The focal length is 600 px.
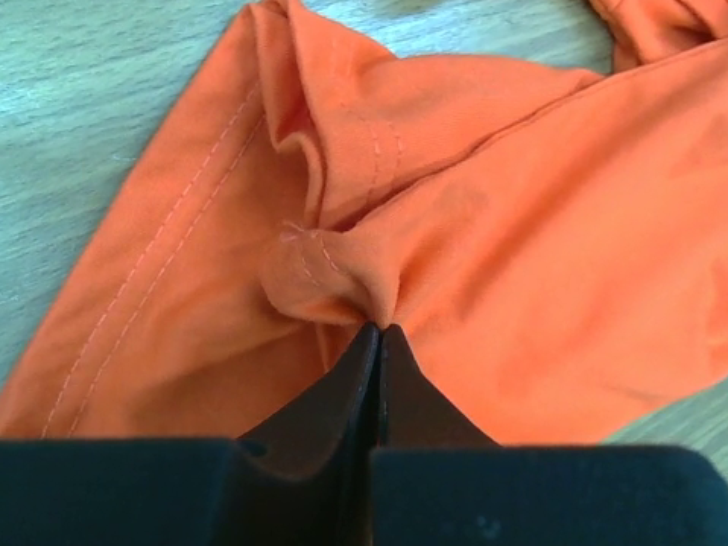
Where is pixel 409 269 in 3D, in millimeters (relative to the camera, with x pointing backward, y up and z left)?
(-150, 1, -12)

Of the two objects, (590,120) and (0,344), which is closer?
(0,344)

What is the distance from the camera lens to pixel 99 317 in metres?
0.138

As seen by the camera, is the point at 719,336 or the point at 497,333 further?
the point at 719,336

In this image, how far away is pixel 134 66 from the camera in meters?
0.137

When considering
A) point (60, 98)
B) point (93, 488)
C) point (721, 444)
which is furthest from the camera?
point (721, 444)

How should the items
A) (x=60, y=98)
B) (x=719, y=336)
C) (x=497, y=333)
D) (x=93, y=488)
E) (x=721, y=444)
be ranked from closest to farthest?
(x=93, y=488) → (x=60, y=98) → (x=497, y=333) → (x=719, y=336) → (x=721, y=444)

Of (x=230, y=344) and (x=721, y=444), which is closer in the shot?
(x=230, y=344)

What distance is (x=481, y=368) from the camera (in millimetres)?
166

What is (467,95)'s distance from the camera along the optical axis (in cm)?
15.3

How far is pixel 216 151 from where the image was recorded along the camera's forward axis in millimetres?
142

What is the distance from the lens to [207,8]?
0.141 meters

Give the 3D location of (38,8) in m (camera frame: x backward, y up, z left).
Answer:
(-0.129, 0.056, 0.069)

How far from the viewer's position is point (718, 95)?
170 mm

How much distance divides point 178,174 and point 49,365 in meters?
0.051

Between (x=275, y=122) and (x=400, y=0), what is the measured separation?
0.171 feet

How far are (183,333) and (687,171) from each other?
15.5 cm

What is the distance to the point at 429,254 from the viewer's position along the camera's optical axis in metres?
0.151

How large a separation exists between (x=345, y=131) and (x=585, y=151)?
0.074m

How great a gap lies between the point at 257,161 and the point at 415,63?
48 mm

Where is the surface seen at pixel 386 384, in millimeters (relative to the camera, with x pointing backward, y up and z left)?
(-102, -19, -4)

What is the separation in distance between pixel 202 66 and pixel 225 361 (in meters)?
0.071

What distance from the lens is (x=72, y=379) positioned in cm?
13.7
